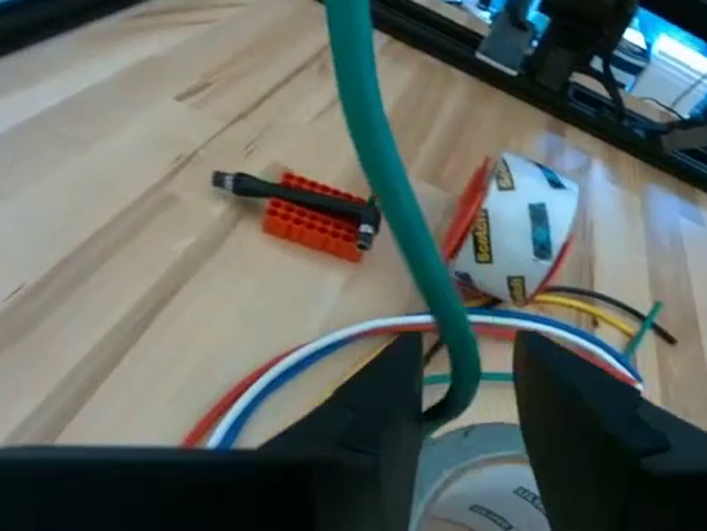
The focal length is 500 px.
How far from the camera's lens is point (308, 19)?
527 millimetres

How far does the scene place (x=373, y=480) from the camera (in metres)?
0.054

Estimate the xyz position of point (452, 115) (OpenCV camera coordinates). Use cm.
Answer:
(9.7, -14.5, 47.8)

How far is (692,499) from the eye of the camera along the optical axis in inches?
1.65

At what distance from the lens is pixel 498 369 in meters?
0.290

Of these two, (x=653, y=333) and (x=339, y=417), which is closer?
(x=339, y=417)

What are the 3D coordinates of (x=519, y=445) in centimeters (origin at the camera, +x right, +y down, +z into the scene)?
(6.1, 6.6, 17.7)

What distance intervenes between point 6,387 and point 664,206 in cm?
53.8

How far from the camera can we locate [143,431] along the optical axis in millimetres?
223

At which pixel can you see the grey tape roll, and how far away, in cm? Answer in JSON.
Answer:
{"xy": [483, 480], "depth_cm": 17.7}

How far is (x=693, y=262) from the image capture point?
0.425 m

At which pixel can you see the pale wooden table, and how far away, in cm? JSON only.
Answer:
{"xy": [96, 184], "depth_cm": 30.7}

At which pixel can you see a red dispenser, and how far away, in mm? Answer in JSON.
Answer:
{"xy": [522, 232], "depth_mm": 257}

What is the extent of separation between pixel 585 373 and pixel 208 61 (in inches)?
16.54

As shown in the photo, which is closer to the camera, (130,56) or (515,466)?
(515,466)

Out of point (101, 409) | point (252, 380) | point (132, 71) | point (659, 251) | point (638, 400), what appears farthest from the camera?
point (659, 251)

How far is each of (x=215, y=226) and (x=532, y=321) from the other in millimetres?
203

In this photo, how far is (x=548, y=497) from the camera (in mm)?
79

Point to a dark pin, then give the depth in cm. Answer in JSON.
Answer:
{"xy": [276, 191], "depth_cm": 31.5}

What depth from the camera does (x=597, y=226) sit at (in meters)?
0.420

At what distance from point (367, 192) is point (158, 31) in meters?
0.229

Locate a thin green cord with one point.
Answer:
(403,202)
